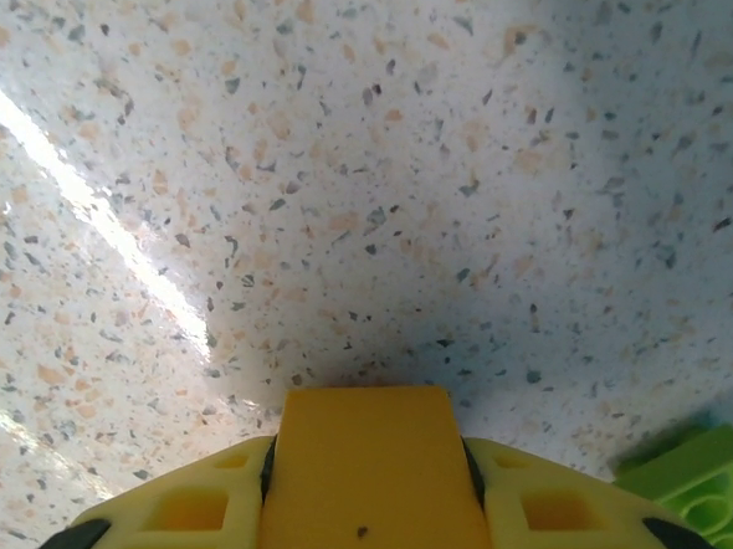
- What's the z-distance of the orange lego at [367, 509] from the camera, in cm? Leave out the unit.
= 6.8
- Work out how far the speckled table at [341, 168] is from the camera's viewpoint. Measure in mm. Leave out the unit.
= 86
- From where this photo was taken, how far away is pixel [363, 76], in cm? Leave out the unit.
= 8.0
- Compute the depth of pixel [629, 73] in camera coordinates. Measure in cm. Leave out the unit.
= 8.4
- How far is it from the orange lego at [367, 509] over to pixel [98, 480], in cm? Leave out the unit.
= 7.4
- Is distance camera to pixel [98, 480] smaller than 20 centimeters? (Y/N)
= Y
